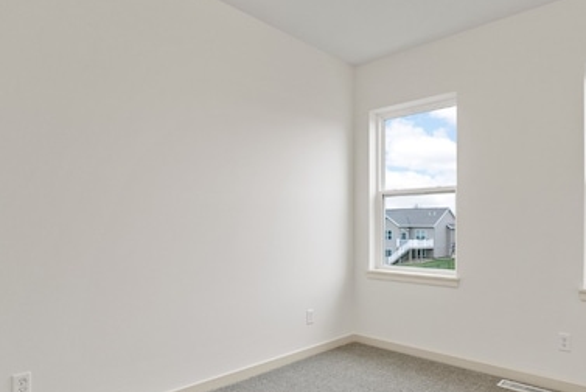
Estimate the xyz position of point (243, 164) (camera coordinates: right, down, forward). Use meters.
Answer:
(-0.34, -0.22, 3.10)

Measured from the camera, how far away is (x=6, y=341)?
6.92ft

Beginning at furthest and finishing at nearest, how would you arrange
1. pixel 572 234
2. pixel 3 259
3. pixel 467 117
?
pixel 467 117 > pixel 572 234 > pixel 3 259

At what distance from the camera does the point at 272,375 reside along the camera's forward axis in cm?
302

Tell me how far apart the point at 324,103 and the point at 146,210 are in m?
1.85

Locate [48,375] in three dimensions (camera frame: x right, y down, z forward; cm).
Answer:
(-122, 92, 221)

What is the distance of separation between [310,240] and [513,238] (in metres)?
1.61

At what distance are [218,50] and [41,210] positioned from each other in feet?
4.99

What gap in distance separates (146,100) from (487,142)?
7.75 ft

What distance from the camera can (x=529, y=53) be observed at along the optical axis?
2.81 meters

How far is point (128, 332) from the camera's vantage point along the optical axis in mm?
2493

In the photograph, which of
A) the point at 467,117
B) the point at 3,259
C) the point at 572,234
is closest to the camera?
the point at 3,259

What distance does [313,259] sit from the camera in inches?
139

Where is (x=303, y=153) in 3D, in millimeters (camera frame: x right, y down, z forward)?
(118, -348, 3518)

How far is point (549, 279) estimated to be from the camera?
103 inches

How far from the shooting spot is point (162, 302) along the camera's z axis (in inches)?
104

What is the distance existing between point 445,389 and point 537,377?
668 mm

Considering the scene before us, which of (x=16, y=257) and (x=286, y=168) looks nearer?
(x=16, y=257)

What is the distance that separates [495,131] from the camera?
2.96m

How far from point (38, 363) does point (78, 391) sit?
10.5 inches

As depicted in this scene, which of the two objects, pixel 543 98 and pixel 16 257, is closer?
pixel 16 257

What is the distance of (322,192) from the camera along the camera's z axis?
12.0 ft
